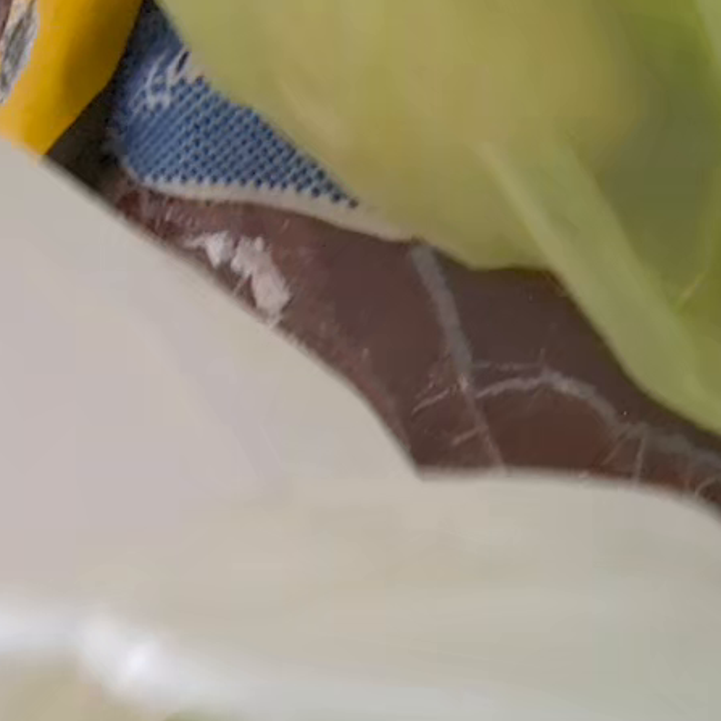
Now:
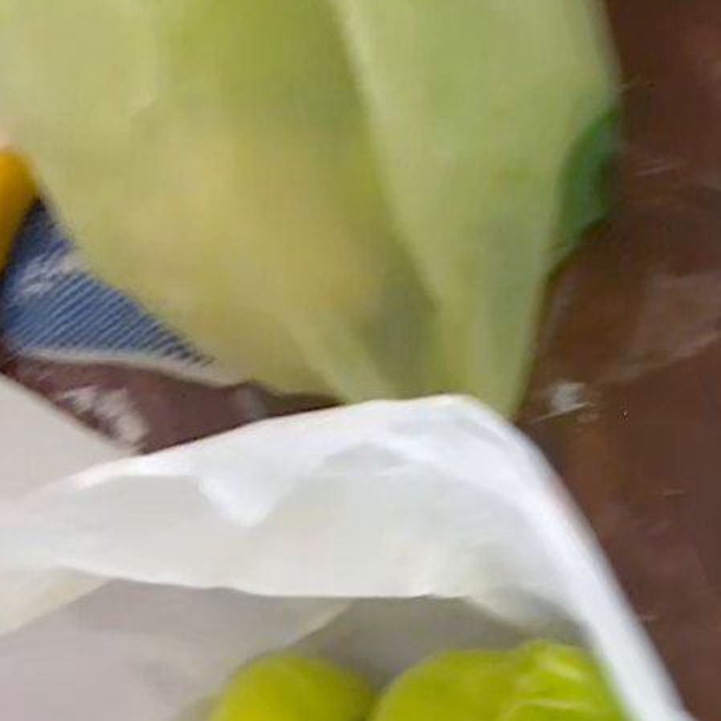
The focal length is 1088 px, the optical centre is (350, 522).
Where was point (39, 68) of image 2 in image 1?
out of view
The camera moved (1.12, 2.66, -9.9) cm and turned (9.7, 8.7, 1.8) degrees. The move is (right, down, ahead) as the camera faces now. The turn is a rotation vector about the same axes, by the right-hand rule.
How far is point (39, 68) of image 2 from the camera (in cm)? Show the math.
Match in image 1: out of view, so can't triangulate
Depth ≈ 27.0 cm
